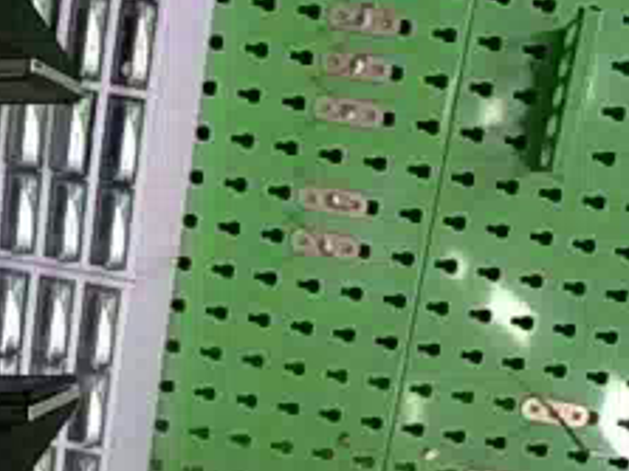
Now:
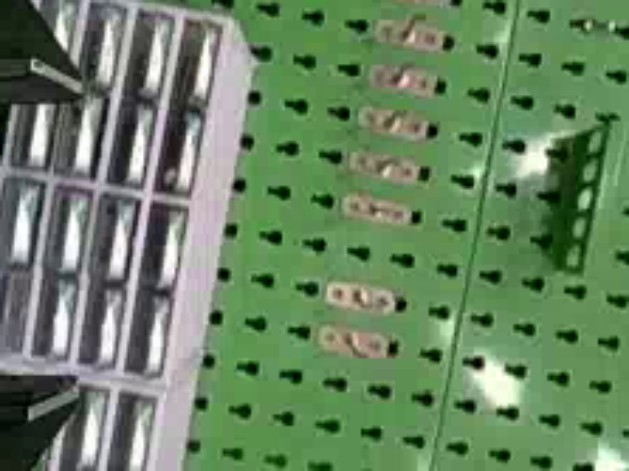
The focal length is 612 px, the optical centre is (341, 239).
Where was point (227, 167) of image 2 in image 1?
[193, 67]
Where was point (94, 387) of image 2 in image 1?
[58, 278]
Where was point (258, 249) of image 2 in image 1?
[230, 153]
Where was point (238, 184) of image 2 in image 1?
[208, 86]
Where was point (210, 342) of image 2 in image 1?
[185, 246]
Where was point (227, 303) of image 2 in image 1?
[200, 206]
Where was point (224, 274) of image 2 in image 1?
[196, 177]
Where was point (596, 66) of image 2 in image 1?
out of view
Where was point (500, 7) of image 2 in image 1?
out of view
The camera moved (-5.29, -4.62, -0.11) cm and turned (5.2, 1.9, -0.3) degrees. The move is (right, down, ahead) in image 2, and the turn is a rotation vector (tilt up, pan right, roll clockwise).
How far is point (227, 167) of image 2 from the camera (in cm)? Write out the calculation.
Match in image 1: (193, 67)
Lens distortion: small
Corrected for the turn = (193, 67) rotated by (-5.2, -1.9, 0.3) degrees = (175, 124)
Shift in x = 175 - 227 = -52 px
Pixels from centre = 175 - 341 = -166 px
Depth = (focal length * move right - pixels from centre * move ahead) / shift = (612 * (-5.29) - (-166) * (-0.11)) / (-52) = (-3237.48 - 18.26) / (-52) = -3255.74 / (-52) = 62.6 cm
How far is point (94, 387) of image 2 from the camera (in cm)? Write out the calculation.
Match in image 1: (58, 278)
Lens distortion: small
Corrected for the turn = (58, 278) rotated by (-5.2, -1.9, 0.3) degrees = (30, 334)
Shift in x = 30 - 94 = -64 px
Pixels from centre = 30 - 341 = -311 px
Depth = (focal length * move right - pixels from centre * move ahead) / shift = (612 * (-5.29) - (-311) * (-0.11)) / (-64) = (-3237.48 - 34.21) / (-64) = -3271.69 / (-64) = 51.1 cm
